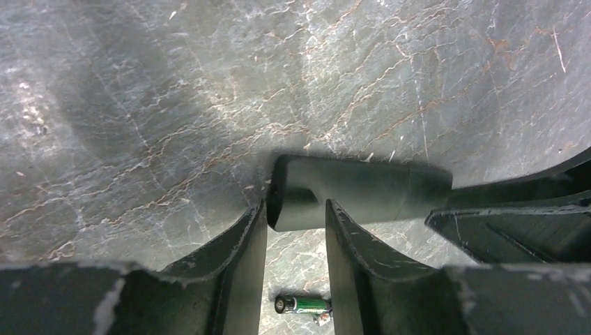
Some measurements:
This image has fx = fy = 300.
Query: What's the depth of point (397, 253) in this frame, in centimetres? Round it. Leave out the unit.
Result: 8
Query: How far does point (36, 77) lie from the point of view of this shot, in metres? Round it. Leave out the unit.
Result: 0.09
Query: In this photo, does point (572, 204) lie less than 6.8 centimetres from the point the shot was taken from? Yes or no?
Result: no
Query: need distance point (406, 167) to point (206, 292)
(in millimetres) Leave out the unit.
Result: 174
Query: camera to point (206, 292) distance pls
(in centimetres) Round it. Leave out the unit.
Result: 5
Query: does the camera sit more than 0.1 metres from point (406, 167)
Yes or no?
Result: yes
